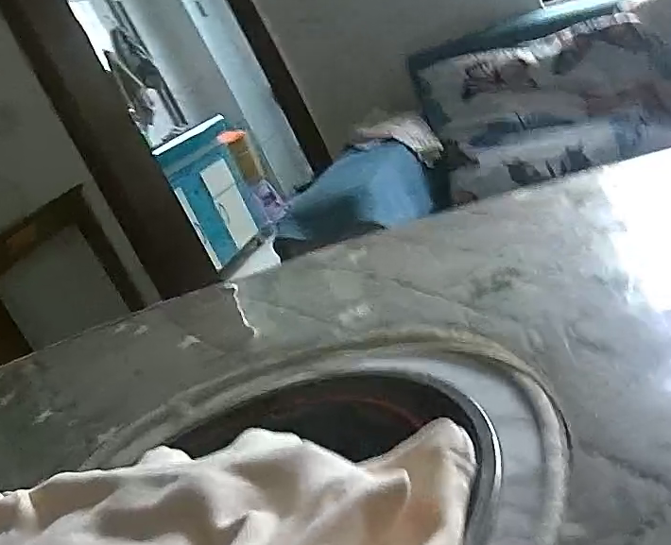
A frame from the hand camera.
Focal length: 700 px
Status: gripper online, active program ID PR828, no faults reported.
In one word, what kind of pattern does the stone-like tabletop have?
Marbled
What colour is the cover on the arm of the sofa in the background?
The cover on the sofa arm is blue.
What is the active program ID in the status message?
The active program ID is PR828.
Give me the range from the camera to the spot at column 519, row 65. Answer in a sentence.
It's roughly 1.70 m from the lens.
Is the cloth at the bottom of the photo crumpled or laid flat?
The cloth is crumpled.
